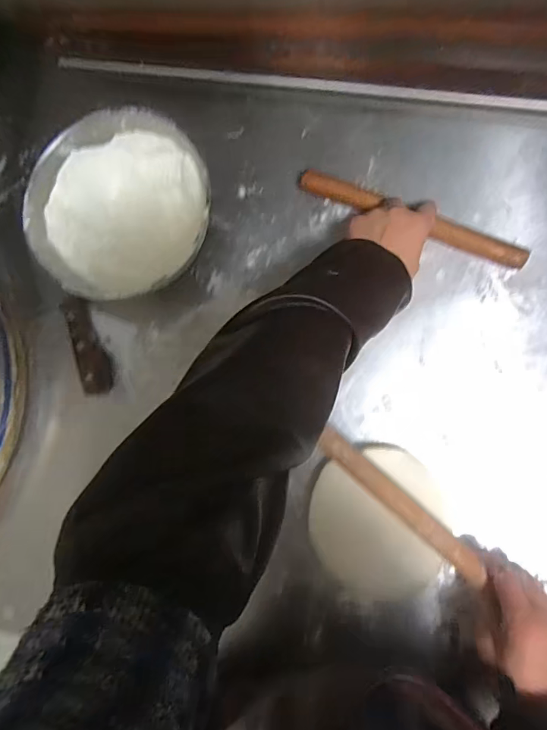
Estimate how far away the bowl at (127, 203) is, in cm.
52.2
